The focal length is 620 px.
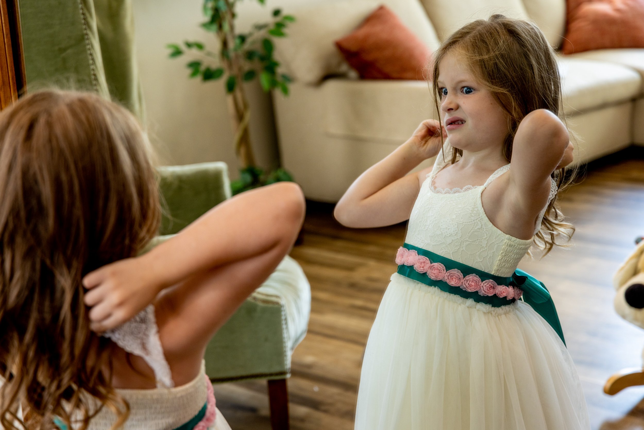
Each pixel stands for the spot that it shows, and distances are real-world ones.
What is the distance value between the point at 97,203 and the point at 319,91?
259cm

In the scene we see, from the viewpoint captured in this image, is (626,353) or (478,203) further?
(626,353)

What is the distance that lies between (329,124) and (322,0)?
87 cm

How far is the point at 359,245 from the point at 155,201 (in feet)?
7.27

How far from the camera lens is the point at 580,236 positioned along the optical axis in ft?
9.48

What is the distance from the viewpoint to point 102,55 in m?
1.91

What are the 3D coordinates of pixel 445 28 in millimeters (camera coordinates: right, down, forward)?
(720, -1089, 3643)

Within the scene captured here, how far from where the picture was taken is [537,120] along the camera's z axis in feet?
2.64

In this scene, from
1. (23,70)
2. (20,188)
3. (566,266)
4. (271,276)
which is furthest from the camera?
(566,266)

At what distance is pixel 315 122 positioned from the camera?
10.6 ft

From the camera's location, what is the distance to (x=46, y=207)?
65 centimetres

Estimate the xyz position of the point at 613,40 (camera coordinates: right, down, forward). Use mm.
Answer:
(2002, -1200, 4281)

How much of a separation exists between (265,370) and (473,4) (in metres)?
3.12

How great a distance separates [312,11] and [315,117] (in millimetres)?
526

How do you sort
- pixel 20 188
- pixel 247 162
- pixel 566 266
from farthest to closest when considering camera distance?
pixel 247 162, pixel 566 266, pixel 20 188

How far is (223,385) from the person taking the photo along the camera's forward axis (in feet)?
6.23

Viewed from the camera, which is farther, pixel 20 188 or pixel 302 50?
pixel 302 50

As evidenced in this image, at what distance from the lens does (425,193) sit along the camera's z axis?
1.10 meters

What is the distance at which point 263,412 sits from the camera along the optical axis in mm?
1742

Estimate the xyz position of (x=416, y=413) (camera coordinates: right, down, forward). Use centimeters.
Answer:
(15, 32, 102)

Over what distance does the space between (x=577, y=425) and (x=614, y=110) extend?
3328 millimetres

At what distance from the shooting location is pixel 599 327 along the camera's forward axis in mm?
2098
